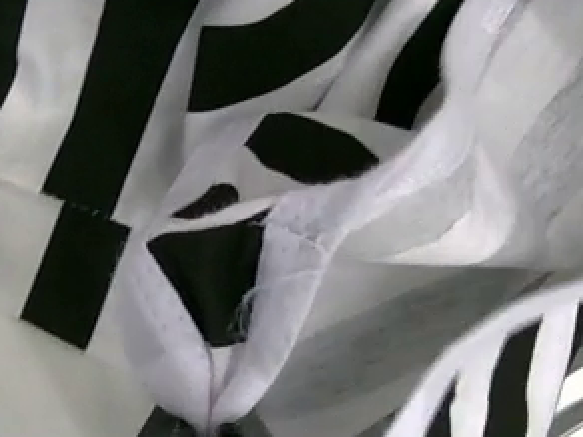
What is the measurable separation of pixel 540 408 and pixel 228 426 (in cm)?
9.9

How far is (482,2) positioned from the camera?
19.6 cm

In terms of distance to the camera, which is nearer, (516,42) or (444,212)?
(444,212)

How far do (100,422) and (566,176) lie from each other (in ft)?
0.45

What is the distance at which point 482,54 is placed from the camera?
7.56 inches

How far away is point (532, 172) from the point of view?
0.20 m

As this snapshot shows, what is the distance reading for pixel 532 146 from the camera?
19.5cm

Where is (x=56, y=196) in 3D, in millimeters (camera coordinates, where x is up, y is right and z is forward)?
(6, -62, 205)

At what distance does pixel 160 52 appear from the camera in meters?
0.19

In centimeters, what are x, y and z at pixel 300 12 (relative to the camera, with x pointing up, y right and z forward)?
(4.6, 0.2, 18.2)

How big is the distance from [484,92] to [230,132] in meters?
0.06

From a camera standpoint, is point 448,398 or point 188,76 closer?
point 448,398

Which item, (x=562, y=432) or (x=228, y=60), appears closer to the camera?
(x=228, y=60)

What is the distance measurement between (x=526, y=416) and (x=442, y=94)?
0.08 meters

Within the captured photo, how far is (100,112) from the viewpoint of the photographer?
0.20 metres

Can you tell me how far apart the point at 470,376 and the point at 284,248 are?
62 millimetres

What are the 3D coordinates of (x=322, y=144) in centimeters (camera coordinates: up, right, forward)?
(1.5, 0.6, 17.0)

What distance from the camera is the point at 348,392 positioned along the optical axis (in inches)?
7.07

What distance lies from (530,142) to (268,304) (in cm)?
9.5

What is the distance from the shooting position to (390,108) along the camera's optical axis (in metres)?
0.20

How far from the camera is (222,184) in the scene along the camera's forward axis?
152mm

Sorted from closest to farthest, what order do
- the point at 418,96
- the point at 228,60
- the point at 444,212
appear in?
the point at 444,212 < the point at 228,60 < the point at 418,96

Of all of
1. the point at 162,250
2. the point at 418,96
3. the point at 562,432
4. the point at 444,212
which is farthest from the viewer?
the point at 562,432
